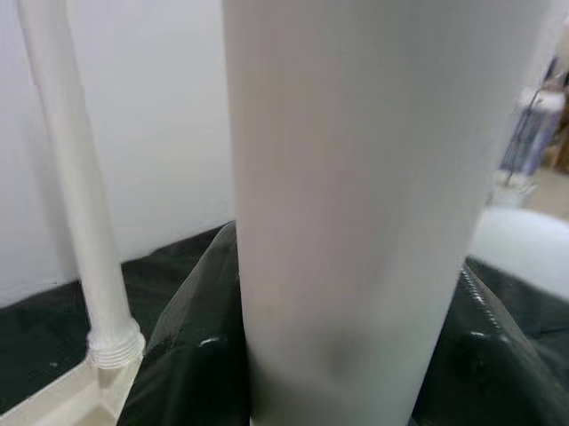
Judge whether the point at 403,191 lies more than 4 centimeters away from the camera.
Yes
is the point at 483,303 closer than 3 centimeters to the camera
No
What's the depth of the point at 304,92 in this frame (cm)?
5.2
